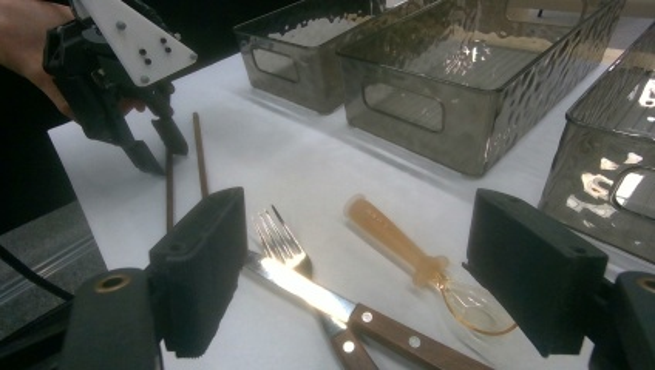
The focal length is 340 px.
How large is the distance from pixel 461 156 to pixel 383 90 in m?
0.09

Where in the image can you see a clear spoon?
[410,258]

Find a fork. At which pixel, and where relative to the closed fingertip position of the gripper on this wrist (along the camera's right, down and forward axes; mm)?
(281, 238), offset (-43, 33, 140)

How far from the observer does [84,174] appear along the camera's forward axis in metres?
0.36

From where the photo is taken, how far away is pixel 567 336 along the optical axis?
0.227 ft

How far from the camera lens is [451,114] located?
244mm

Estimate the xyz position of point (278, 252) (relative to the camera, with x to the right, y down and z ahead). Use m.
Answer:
(-0.035, 0.048, 0.243)

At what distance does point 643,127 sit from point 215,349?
0.37 meters

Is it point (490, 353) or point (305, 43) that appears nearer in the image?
point (490, 353)

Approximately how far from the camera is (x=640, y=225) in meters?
0.18

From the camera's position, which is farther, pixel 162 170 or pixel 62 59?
pixel 162 170

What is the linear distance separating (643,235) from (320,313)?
18.6 cm

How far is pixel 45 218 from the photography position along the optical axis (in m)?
1.36

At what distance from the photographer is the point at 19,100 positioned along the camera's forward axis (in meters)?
1.07

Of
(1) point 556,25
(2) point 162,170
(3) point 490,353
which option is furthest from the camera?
(1) point 556,25

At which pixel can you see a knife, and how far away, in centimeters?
(340, 307), 19.6 centimeters

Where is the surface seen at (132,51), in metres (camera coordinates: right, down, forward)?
(-0.136, -0.093, 0.233)

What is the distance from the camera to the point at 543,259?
71 millimetres

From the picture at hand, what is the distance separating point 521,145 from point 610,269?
125mm

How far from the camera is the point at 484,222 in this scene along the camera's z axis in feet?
0.30
